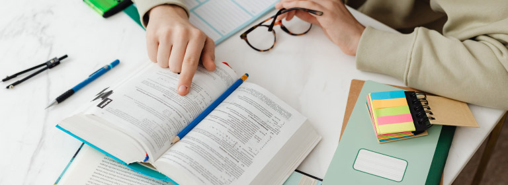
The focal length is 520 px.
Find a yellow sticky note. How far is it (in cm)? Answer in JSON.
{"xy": [389, 103], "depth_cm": 74.4}
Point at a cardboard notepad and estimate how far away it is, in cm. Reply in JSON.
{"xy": [450, 112], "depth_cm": 75.0}
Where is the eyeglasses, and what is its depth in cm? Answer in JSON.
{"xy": [269, 39], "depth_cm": 87.5}
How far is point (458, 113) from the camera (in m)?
0.750
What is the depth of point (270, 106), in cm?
73.9
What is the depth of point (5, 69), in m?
0.811
